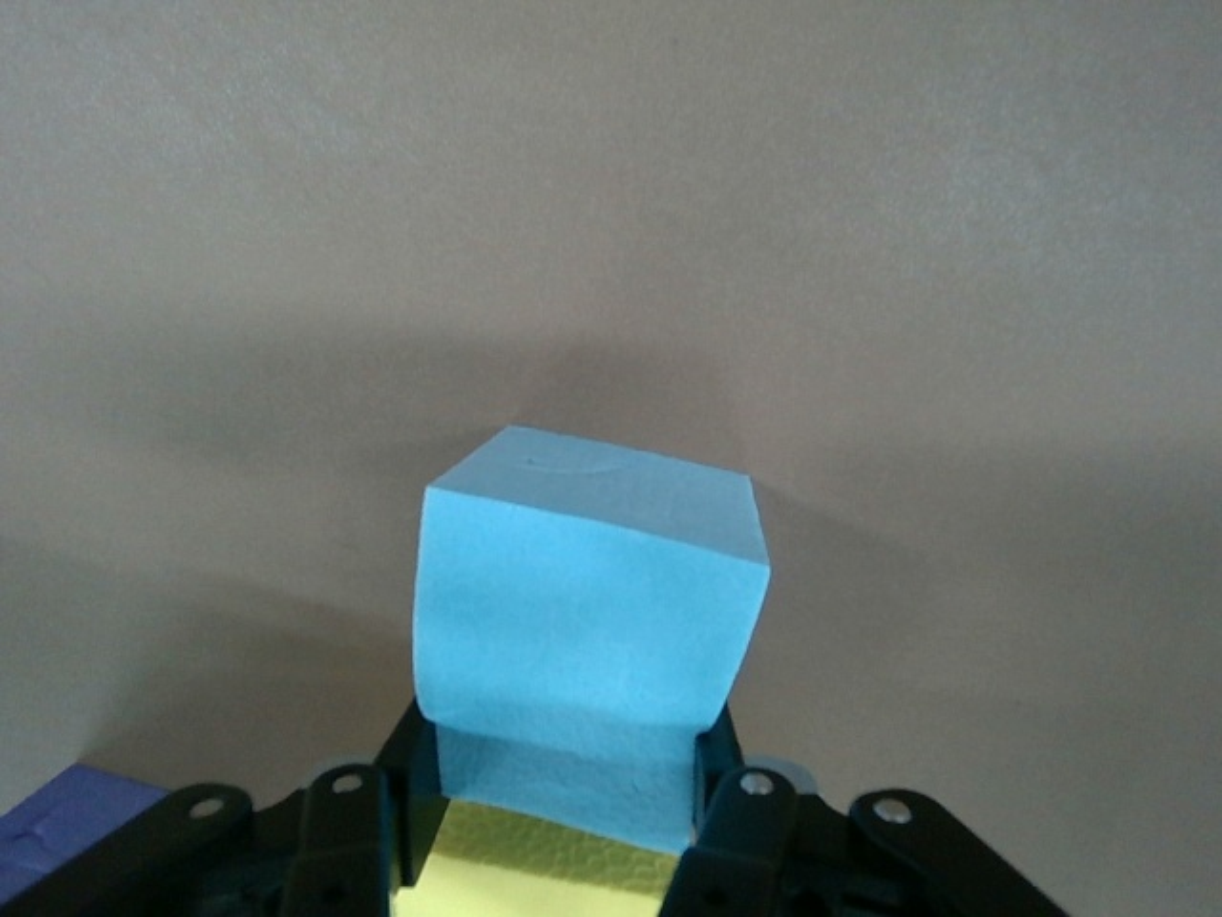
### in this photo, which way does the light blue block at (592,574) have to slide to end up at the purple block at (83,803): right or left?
left

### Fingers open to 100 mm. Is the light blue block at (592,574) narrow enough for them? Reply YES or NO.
YES

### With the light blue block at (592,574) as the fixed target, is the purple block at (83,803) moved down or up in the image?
up

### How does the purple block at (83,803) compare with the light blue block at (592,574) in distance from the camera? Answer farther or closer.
farther

